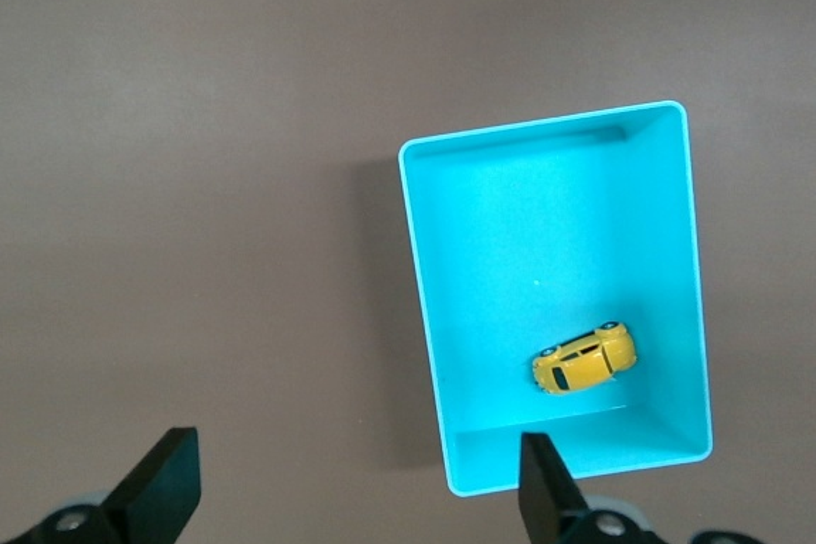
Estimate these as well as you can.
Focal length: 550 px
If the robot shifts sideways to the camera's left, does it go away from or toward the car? Away from
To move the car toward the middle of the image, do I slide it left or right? Left
